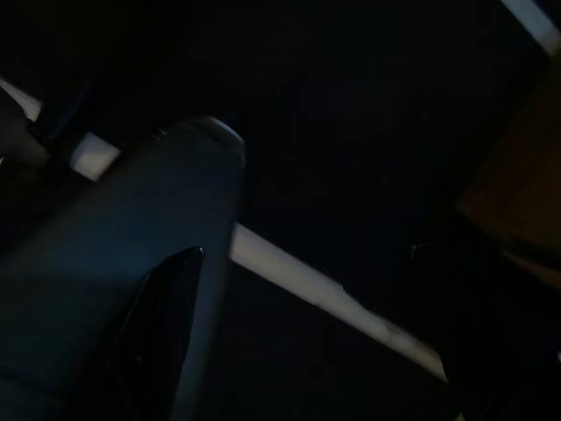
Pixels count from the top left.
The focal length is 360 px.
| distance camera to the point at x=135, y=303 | 7 centimeters |
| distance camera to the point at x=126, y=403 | 6 centimeters |
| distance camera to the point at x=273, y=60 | 56 centimeters |
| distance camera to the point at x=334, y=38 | 57 centimeters |
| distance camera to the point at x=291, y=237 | 61 centimeters |
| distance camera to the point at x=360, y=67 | 58 centimeters |
